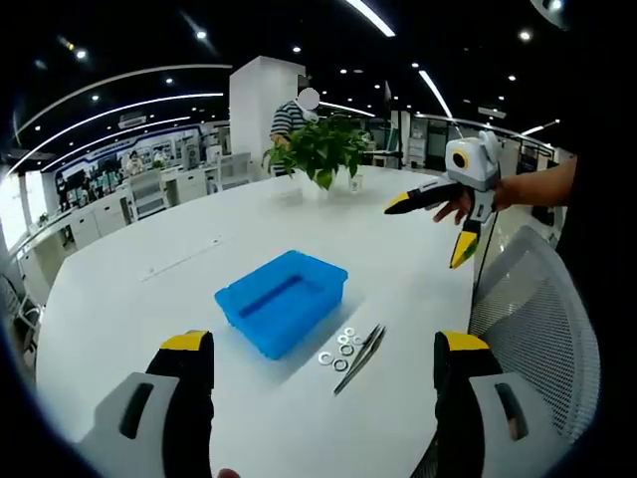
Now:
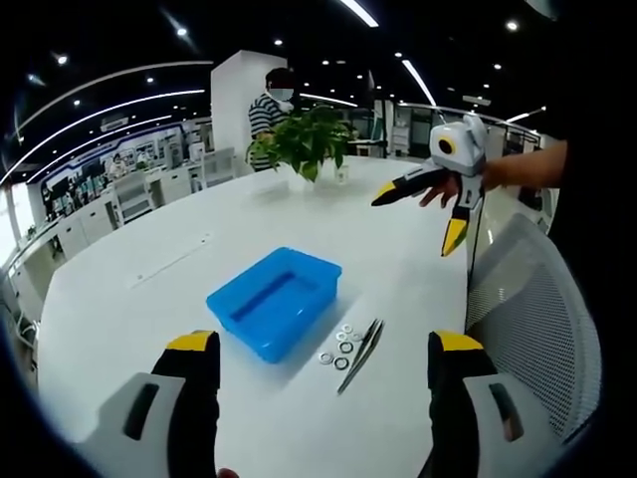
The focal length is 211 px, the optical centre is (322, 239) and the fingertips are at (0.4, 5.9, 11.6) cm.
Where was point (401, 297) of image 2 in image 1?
[406, 304]
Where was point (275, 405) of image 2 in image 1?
[272, 401]
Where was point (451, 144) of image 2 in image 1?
[464, 158]
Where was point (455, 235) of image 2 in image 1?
[464, 247]
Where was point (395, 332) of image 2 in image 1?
[397, 337]
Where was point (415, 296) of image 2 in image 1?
[420, 305]
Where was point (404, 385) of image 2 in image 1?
[404, 390]
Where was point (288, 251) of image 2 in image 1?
[297, 254]
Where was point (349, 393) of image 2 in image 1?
[346, 394]
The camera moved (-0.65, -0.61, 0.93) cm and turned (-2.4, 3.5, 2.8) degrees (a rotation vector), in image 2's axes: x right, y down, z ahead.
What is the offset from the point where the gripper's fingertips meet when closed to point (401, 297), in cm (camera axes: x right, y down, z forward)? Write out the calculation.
Match in image 1: (406, 304)
Lens distortion: small
Corrected for the turn = (406, 304) rotated by (2.4, -3.5, -2.8) degrees = (393, 289)
Disparity in x = 393 - 401 = -8 px, too small to triangulate
Depth by eye ≈ 31.4 cm
Right of the camera ≈ 12.7 cm
Down from the camera ≈ 9.2 cm
Offset = (right, down, depth) - fingertips = (12.7, 9.2, 31.4) - (0.4, 5.9, 11.6) = (12.3, 3.3, 19.8) cm
Between the fingers? no
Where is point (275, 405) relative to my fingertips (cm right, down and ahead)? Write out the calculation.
Match in image 1: (272, 401)
Lens distortion: too large to triangulate
Depth by eye ≈ 17.1 cm
Right of the camera ≈ -5.2 cm
Down from the camera ≈ 17.9 cm
Offset = (right, down, depth) - fingertips = (-5.2, 17.9, 17.1) - (0.4, 5.9, 11.6) = (-5.6, 12.0, 5.5) cm
Between the fingers? no
